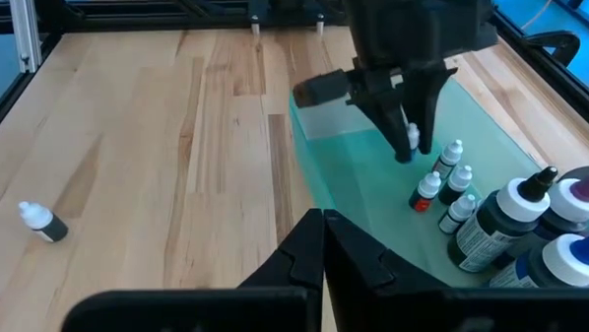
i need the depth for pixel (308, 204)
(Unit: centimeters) 31.5
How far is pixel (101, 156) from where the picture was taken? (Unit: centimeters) 34.5
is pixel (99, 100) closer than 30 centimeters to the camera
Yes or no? No
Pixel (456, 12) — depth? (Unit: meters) 0.203
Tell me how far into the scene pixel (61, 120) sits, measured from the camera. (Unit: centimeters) 37.8
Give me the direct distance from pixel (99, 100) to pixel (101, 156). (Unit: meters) 0.100
